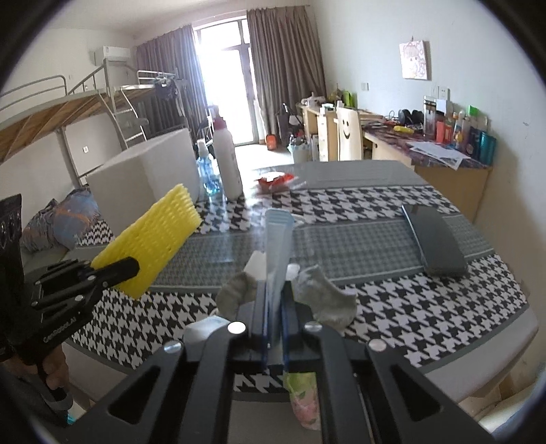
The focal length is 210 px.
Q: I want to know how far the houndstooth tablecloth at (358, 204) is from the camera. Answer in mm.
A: 356 millimeters
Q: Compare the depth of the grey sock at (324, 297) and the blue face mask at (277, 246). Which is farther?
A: the grey sock
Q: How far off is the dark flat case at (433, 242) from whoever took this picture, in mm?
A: 235 millimeters
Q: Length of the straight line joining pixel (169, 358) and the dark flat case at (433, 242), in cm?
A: 32 centimeters
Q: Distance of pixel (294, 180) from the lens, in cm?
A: 46 centimeters
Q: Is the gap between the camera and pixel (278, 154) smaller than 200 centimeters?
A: no
